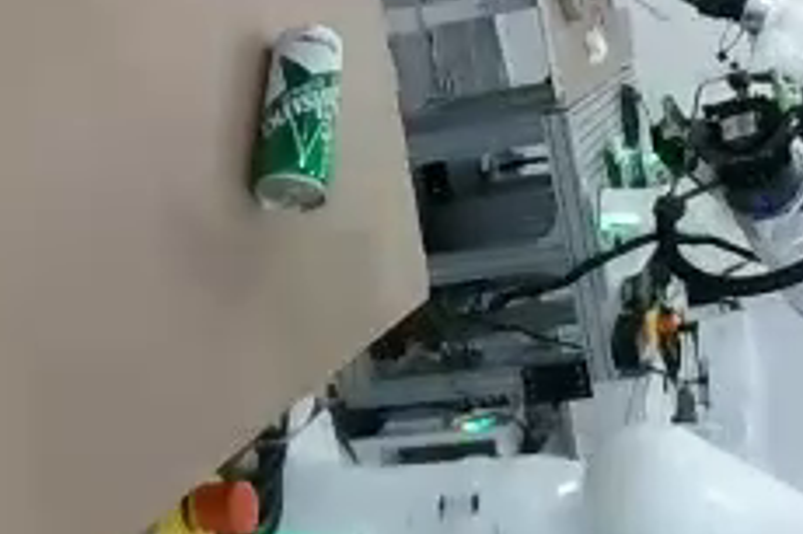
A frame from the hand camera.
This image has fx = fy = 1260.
Determine the physical width of the can. Round it.
=> 6 centimeters
What's the biggest dimension of the can? Round it.
=> 12 centimeters
